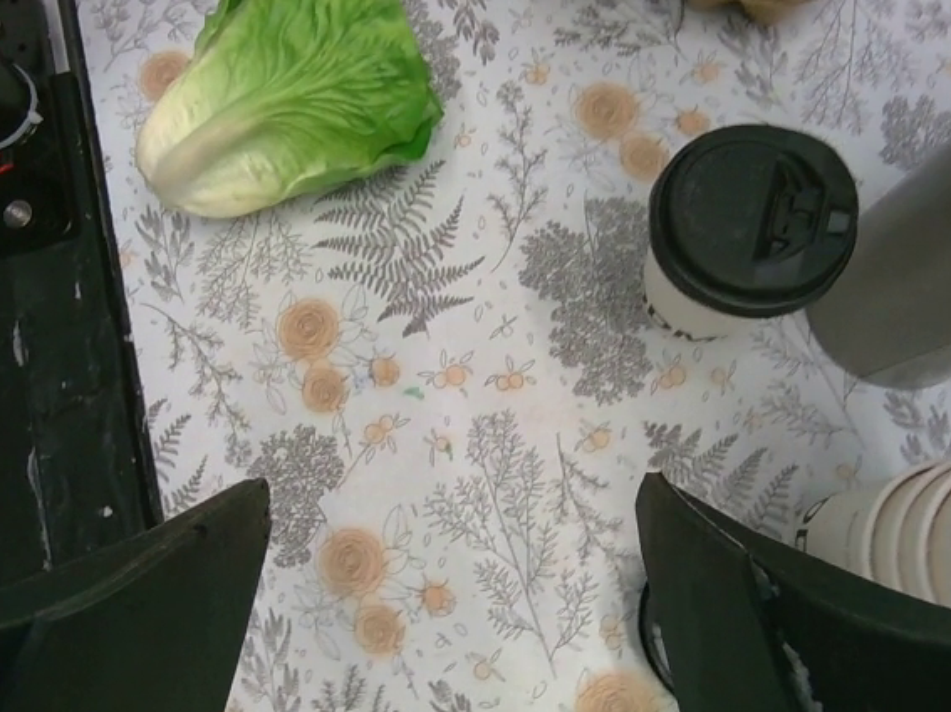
(1) is the black lid at (755, 201) over 7 in wide
Answer yes or no.
Solution: No
(2) Quick one: depth of the black lid at (755, 201)? Measure in inches.
Solution: 11.2
